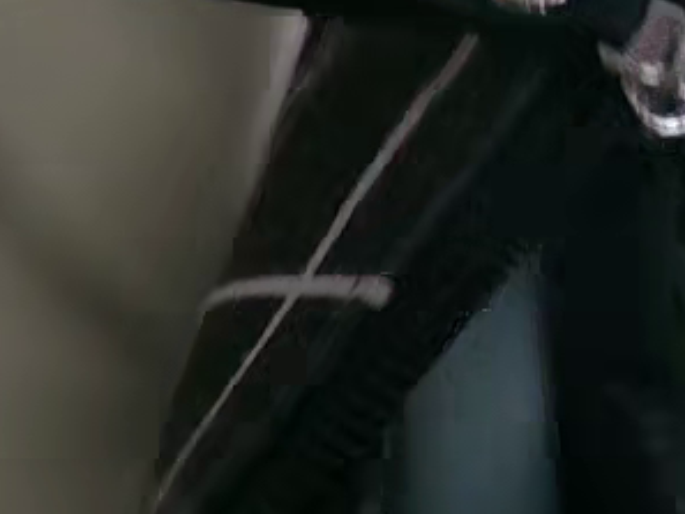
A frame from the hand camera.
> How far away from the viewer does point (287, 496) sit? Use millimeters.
66
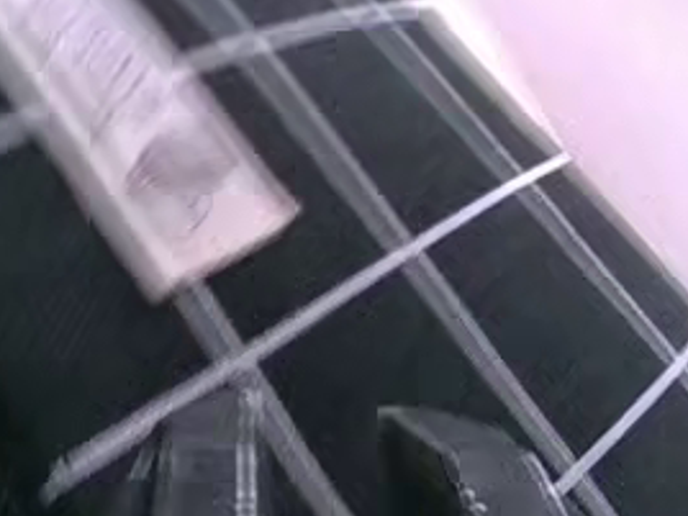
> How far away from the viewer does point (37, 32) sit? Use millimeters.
139
